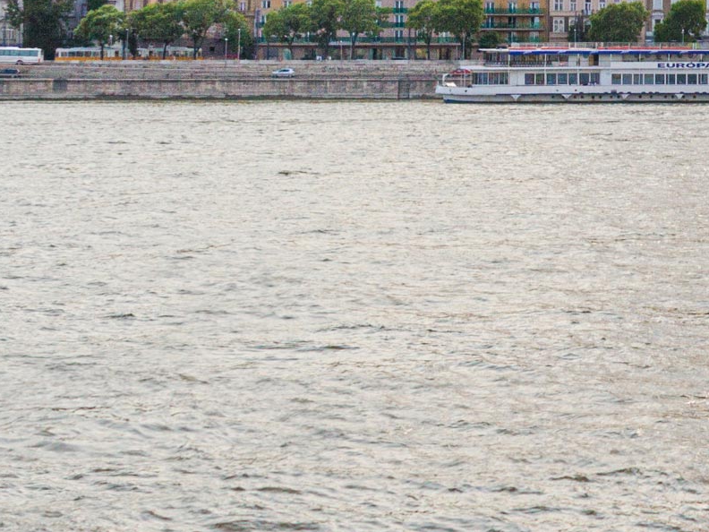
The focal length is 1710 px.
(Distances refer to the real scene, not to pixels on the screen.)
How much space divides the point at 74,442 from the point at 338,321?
520 cm

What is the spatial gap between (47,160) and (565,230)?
21.9 meters

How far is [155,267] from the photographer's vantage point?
21066 millimetres

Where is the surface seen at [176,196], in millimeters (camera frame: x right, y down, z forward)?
(-3217, -1272, 31791)

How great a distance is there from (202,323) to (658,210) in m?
12.8

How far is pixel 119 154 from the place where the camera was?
4556 cm

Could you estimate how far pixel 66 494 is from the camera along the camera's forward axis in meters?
9.79

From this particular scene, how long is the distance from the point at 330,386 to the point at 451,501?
11.9 ft

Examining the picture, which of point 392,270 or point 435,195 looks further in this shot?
point 435,195

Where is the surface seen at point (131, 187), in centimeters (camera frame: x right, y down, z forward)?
(-437, -155, 3445)

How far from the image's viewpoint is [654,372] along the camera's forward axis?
12915 mm

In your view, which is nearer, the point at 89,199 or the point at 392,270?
the point at 392,270

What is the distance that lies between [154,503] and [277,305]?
7831 mm

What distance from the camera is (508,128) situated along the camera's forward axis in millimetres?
58141

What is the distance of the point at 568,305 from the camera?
1677cm

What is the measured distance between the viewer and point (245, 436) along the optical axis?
11.1 m

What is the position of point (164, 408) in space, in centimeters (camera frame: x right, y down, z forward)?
(-131, 99, 1212)

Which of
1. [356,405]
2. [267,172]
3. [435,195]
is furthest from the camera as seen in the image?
[267,172]

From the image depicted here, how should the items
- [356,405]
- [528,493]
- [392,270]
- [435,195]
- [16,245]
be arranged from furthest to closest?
[435,195] → [16,245] → [392,270] → [356,405] → [528,493]

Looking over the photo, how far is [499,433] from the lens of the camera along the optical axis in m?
10.9

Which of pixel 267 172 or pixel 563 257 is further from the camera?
pixel 267 172

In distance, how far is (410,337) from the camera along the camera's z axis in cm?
1496

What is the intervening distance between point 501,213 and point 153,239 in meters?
5.88
